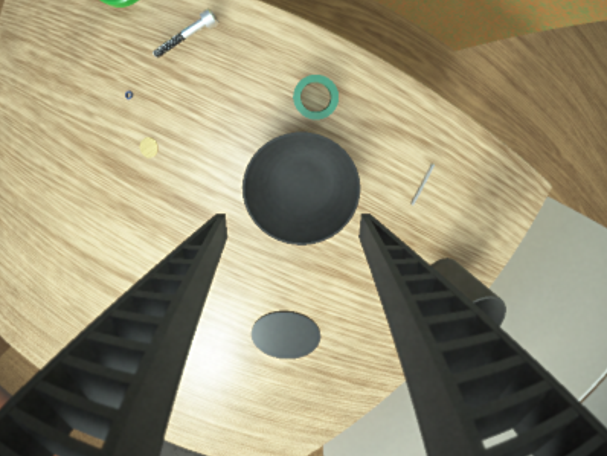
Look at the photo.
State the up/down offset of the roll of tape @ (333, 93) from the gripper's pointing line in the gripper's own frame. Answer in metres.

up 0.039

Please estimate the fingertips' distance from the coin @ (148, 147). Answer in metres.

0.291

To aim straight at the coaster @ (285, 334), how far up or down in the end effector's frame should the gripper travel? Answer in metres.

down 0.293

